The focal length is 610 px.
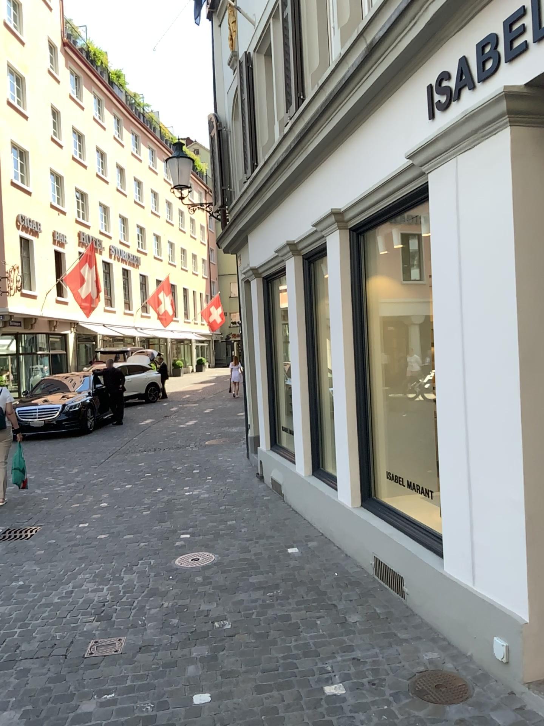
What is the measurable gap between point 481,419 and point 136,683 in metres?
2.19

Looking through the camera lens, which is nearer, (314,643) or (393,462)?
(314,643)

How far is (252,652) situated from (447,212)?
8.36ft

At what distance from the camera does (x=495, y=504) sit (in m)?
2.85

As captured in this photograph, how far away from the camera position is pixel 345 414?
4840mm

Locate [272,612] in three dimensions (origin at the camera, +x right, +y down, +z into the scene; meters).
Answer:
(-0.01, 1.57, 3.78)

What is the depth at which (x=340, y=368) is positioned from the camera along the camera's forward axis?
192 inches

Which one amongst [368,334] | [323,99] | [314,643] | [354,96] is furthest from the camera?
[368,334]

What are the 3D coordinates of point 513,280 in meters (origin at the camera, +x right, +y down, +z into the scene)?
(1.05, -0.35, 2.66)

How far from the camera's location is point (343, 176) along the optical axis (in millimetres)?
4508

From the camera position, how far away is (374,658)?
10.3 ft

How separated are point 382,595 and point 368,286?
2282mm

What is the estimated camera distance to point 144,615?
3.88m

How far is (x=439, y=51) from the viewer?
314 centimetres

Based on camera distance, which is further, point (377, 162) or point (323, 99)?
point (323, 99)

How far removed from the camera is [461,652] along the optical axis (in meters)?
3.14

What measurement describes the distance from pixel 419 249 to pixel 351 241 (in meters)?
0.54

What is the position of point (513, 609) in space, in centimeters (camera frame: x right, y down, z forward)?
(108, 112, 273)

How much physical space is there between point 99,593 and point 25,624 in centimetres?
54

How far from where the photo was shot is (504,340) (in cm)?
274

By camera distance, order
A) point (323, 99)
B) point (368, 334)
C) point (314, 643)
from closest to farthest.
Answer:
1. point (314, 643)
2. point (323, 99)
3. point (368, 334)

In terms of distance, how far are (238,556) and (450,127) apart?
11.6ft
